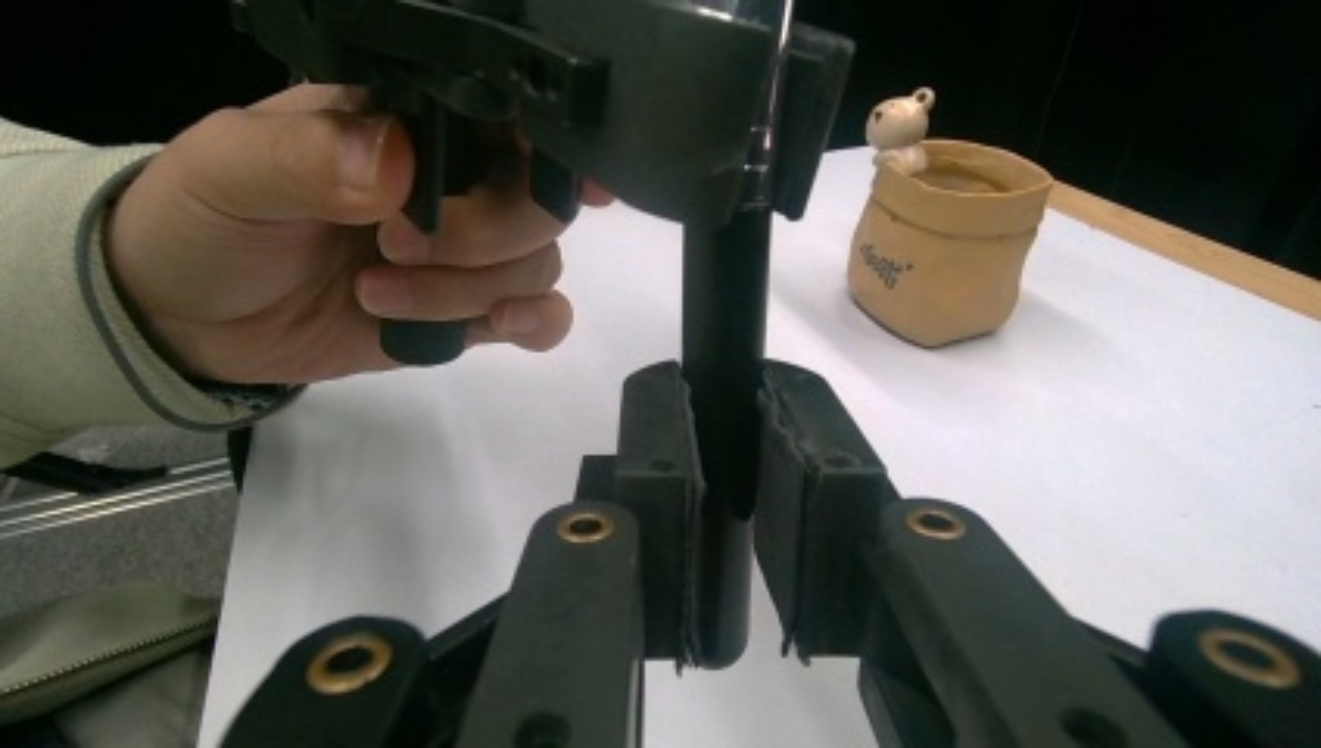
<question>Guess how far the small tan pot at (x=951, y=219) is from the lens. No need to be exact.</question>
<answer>29 cm</answer>
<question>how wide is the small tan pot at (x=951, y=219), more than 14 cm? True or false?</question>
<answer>False</answer>
